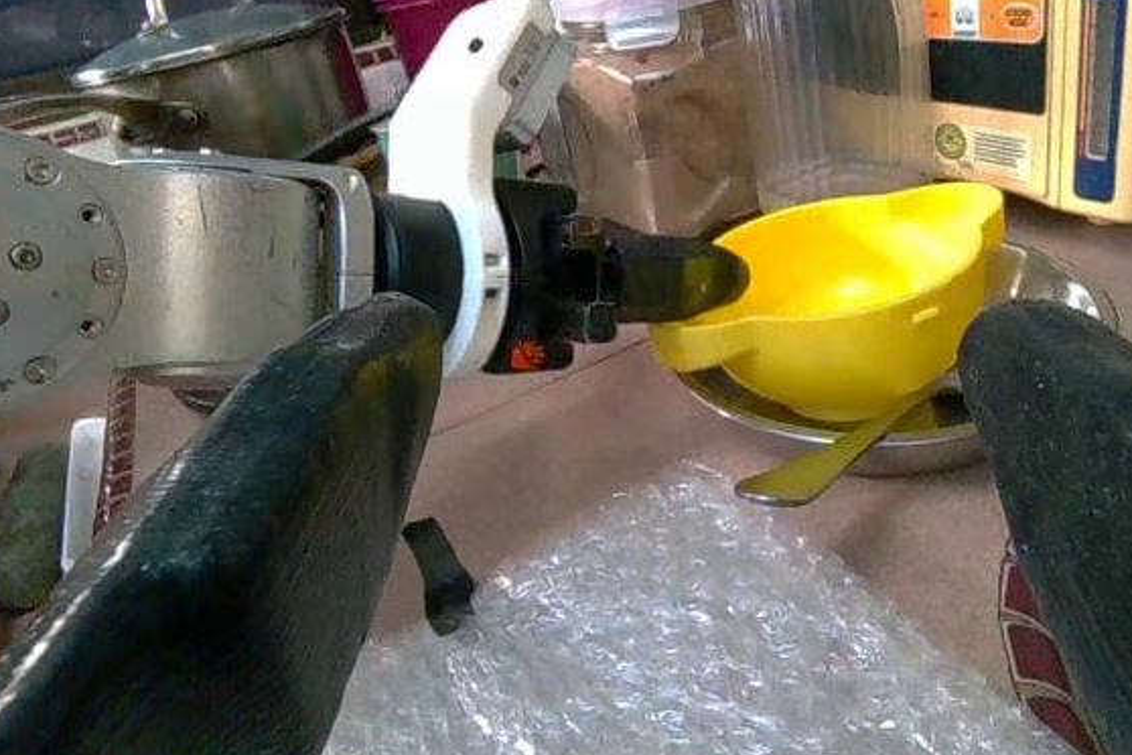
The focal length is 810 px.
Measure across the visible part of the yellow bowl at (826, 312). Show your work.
Real span ~ 11.2 cm
Edges: (654, 337), (985, 290)
Span in pixels = sqrt((985 - 654)**2 + (337 - 290)**2) = 334 px
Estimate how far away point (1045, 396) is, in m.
0.080
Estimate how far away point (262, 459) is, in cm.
6.3
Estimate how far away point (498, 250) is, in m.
0.225
